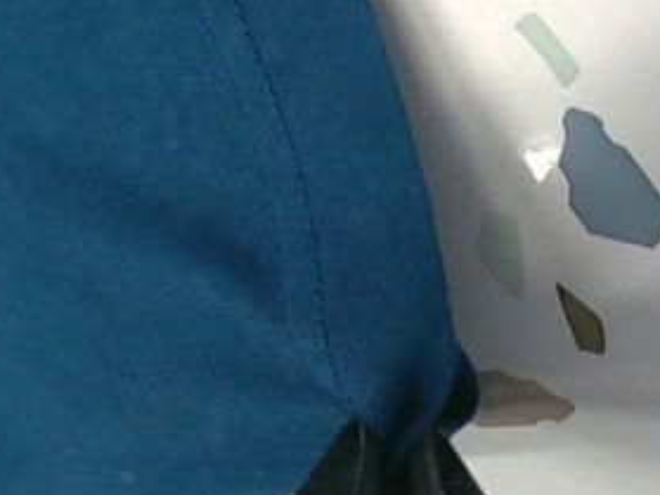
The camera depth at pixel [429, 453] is 125 millimetres.
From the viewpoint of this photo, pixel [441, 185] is 141 millimetres away.
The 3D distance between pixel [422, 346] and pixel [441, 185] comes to 25 millimetres.
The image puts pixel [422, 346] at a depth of 143 millimetres.
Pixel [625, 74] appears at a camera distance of 119 millimetres.
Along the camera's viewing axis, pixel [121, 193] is 164 millimetres out.
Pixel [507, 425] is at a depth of 155 millimetres.
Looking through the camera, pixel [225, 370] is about 168 millimetres away.
